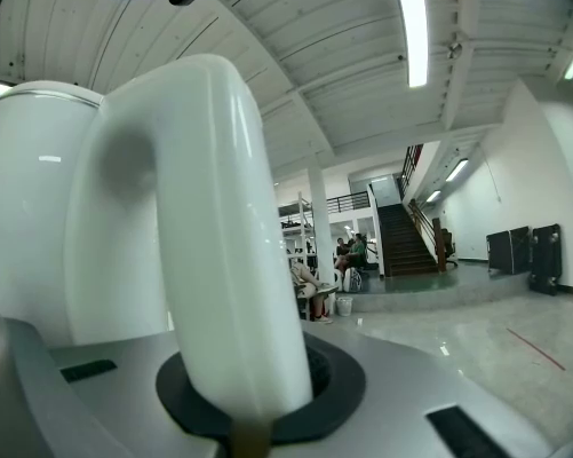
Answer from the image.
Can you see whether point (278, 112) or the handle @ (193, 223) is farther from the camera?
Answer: Point (278, 112) is farther.
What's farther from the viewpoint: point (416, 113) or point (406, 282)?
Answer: Point (406, 282) is deeper.
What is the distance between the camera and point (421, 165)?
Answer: Point (421, 165) sits about 10.7 ft away.
